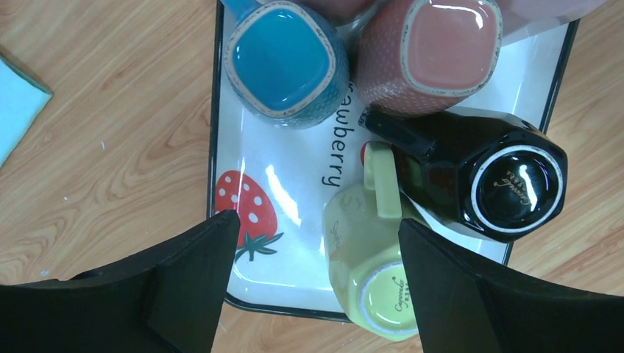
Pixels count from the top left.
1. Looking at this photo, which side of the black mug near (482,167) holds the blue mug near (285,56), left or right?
left
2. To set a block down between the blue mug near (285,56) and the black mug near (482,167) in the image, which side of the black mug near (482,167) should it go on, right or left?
left
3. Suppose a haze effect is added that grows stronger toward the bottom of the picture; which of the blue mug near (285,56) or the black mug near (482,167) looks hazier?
the black mug
